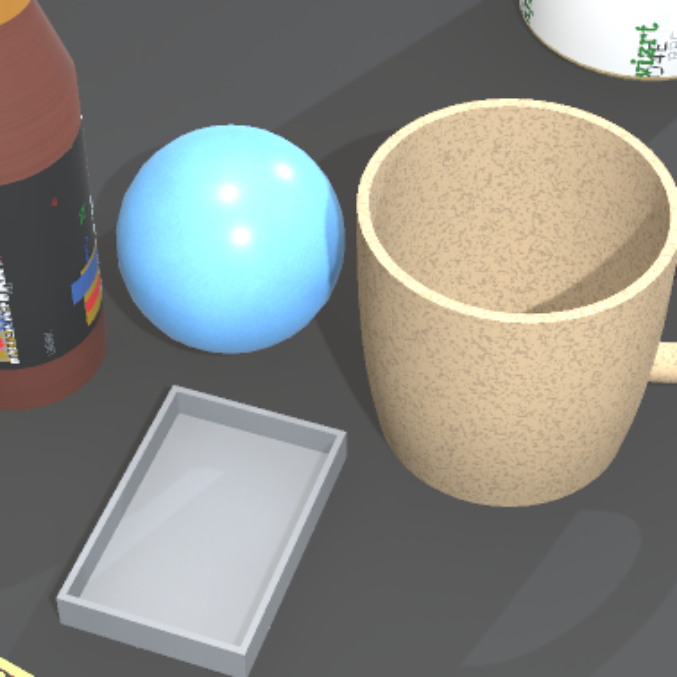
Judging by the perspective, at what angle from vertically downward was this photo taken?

approximately 43 degrees

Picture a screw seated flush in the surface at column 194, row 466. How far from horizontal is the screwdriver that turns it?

approximately 90 degrees

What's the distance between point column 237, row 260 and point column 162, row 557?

approximately 7.1 cm

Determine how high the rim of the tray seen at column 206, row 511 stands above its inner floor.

approximately 0.8 cm

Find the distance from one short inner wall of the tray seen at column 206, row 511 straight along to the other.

approximately 6.3 cm

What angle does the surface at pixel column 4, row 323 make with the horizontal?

approximately 90 degrees

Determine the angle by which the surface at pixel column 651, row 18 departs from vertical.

approximately 0 degrees

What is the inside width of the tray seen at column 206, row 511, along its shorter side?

approximately 4.1 cm

